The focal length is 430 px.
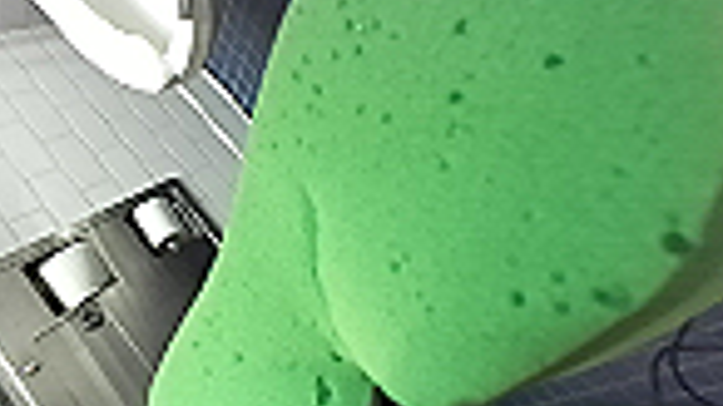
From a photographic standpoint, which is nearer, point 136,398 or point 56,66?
point 136,398

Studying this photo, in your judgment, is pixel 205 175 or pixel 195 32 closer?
pixel 195 32

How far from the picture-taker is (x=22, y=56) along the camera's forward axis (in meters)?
1.06

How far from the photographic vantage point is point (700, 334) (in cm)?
81.1

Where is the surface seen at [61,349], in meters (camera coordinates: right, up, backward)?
(-0.581, -0.284, -0.791)

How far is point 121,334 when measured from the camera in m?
0.84

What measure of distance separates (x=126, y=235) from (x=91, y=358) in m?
0.27

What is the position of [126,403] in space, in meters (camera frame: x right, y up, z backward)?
(-0.451, -0.385, -0.791)

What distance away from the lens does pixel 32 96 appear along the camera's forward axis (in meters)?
1.02

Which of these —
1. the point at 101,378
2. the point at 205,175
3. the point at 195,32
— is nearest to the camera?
the point at 195,32

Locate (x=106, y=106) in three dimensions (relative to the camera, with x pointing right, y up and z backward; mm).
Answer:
(-671, 254, -1090)

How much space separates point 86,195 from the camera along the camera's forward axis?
95.3 cm

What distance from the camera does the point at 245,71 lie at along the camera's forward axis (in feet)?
3.62

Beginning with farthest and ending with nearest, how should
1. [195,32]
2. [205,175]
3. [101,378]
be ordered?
[205,175], [101,378], [195,32]

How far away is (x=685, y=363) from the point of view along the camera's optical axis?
0.85m

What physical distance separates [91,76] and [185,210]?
1.581 ft

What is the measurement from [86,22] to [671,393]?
1.31 m

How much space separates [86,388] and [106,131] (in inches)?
24.29

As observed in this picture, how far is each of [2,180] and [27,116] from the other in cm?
18.9

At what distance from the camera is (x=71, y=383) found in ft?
2.53

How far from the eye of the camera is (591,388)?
98.0 centimetres

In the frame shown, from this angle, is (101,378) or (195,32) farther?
(101,378)

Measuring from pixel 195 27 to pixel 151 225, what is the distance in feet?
1.72
